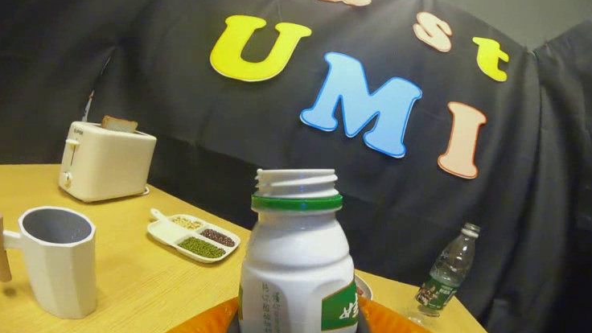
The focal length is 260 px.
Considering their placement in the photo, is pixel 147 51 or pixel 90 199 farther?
pixel 147 51

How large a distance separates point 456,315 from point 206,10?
51.08 inches

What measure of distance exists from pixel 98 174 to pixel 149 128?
414 millimetres

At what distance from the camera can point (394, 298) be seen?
440mm

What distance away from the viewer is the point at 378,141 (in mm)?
743

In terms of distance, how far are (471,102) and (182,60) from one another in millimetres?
990

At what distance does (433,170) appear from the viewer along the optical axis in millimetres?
733

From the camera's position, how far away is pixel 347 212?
0.738 metres

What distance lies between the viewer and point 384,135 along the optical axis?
2.438 feet

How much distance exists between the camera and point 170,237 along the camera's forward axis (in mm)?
381

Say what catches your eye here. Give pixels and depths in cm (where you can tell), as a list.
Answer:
- clear plastic bottle (448,273)
- coaster (364,289)
- white juice bottle (295,297): 8.6 cm
- cream toaster (107,161): 41.5 cm
- cup (59,262)
- wooden table (141,290): 22.7 cm

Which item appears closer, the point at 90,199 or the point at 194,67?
the point at 90,199

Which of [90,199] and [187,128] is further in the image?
[187,128]

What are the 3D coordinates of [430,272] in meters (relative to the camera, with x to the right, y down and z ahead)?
(0.219, 0.190, 0.353)

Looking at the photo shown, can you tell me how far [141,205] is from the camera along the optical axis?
1.729ft

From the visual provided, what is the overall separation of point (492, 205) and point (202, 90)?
1.048 metres

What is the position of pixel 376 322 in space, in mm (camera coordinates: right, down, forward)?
(37, 81, 96)

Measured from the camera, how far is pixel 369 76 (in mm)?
753
